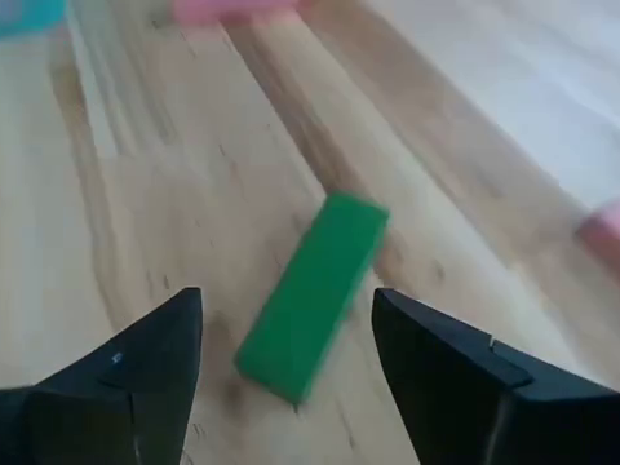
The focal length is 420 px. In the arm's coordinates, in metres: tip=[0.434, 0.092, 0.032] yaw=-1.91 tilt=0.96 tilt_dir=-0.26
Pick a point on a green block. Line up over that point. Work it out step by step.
Green block: pixel (282, 350)
Spot straight below the gripper: (301, 341)
Error right in the image ~ -0.007 m
Error up in the image ~ -0.002 m
Image right, in the arm's axes = (cos(yaw), sin(yaw)) = (cos(-1.91), sin(-1.91)) = (-0.333, -0.943)
Image up, in the arm's axes = (-sin(yaw), cos(yaw)) = (0.943, -0.333)
Move = error right * image right + error up * image up = -0.007 * (-0.333, -0.943) + (-0.002) * (0.943, -0.333) = (0.000, 0.007) m
New position = tip + move = (0.434, 0.092) + (0.000, 0.007) = (0.434, 0.099) m
Length of the move = sqrt(0.000**2 + 0.007**2) = 0.007 m
Already lined up (within 0.02 m)? 0.007 < 0.02, so yes
